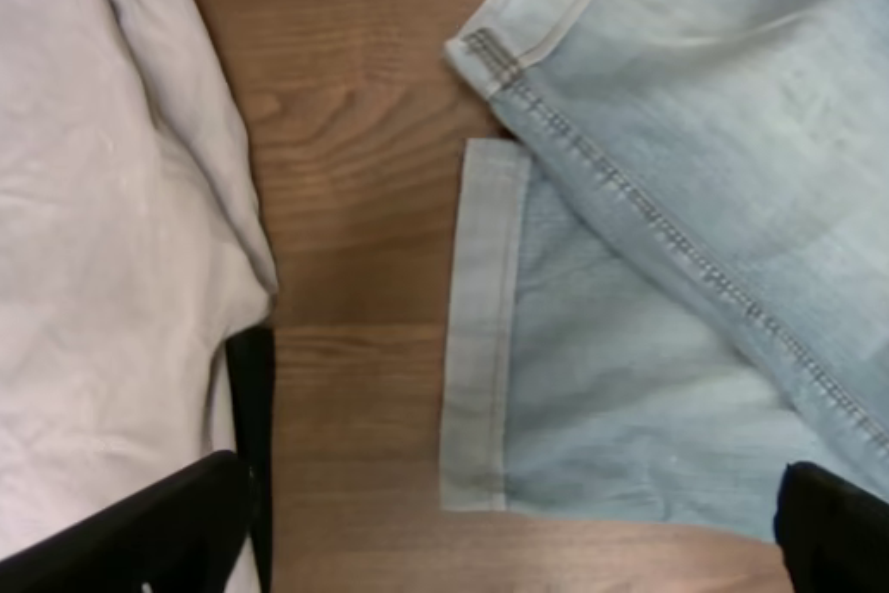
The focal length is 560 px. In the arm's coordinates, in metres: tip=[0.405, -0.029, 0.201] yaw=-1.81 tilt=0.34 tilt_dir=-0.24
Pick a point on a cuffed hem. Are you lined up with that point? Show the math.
Cuffed hem: at (478, 318)
Where the gripper would land: (514, 303)
Offset right in the image ≈ -0.020 m
Offset up in the image ≈ -0.008 m
Image right, in the arm's axes = (cos(yaw), sin(yaw)) = (cos(-1.81), sin(-1.81)) = (-0.237, -0.972)
Image up, in the arm's axes = (-sin(yaw), cos(yaw)) = (0.972, -0.237)
Move = offset right × image right + offset up × image up = -0.020 × (-0.237, -0.972) + (-0.008) × (0.972, -0.237) = (-0.003, 0.021) m
Target = tip + move = (0.405, -0.029) + (-0.003, 0.021) = (0.402, -0.008) m
Length of the move = √((-0.003)² + 0.021²) = 0.021 m
Lined up (within 0.02 m)? 0.021 ≥ 0.02, so no
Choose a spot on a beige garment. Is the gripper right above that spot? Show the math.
Beige garment: at (81, 197)
Where the gripper would land: (514, 303)
Offset right in the image ≈ -0.204 m
Offset up in the image ≈ 0.054 m
Image right, in the arm's axes = (cos(yaw), sin(yaw)) = (cos(-1.81), sin(-1.81)) = (-0.237, -0.972)
Image up, in the arm's axes = (-sin(yaw), cos(yaw)) = (0.972, -0.237)
Move = offset right × image right + offset up × image up = -0.204 × (-0.237, -0.972) + 0.054 × (0.972, -0.237) = (0.101, 0.185) m
Target = tip + move = (0.405, -0.029) + (0.101, 0.185) = (0.506, 0.156) m
Length of the move = √(0.101² + 0.185²) = 0.211 m
Lined up (within 0.02 m)? 0.211 ≥ 0.02, so no
